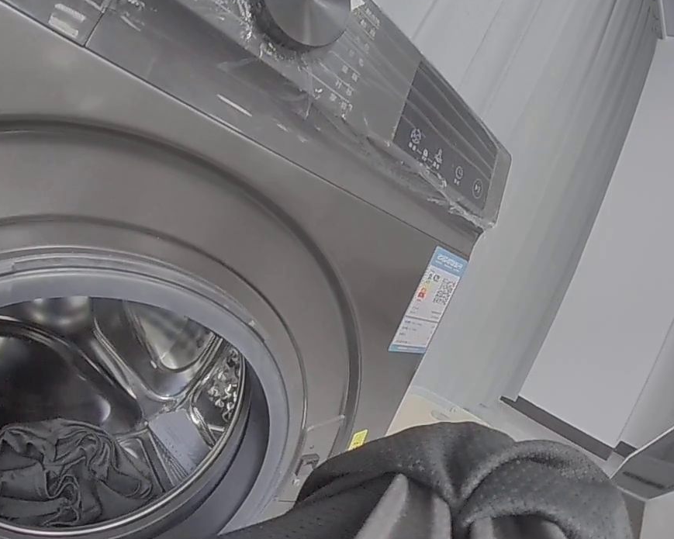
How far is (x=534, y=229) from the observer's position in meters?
1.66

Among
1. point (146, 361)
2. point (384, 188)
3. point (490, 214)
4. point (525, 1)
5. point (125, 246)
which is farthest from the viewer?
point (525, 1)

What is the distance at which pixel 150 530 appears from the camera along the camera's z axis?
1.202 ft

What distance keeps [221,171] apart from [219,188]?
0.49 inches

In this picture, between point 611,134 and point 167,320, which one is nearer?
point 167,320

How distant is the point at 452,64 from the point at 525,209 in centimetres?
79.7

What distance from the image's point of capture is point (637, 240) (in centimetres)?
198.1

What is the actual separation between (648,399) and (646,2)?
254.3cm

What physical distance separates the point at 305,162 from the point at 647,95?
2949 mm

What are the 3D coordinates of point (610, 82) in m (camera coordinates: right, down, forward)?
(1.429, -1.011, 1.676)

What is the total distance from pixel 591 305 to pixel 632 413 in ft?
2.38

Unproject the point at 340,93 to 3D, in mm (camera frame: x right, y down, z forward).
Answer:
(-1, -108, 239)

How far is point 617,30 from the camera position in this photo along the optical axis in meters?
1.54

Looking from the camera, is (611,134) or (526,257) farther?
(611,134)

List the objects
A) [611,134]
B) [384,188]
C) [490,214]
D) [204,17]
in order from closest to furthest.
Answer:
[204,17] → [384,188] → [490,214] → [611,134]

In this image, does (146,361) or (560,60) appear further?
(560,60)

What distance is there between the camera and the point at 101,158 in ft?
0.65

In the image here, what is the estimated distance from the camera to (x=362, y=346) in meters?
0.36

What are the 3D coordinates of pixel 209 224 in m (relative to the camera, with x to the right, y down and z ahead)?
(-0.078, -0.026, 0.247)

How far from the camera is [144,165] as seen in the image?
0.690 feet

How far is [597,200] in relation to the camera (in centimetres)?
208.5

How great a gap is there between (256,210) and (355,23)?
134 mm

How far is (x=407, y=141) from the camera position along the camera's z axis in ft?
0.94
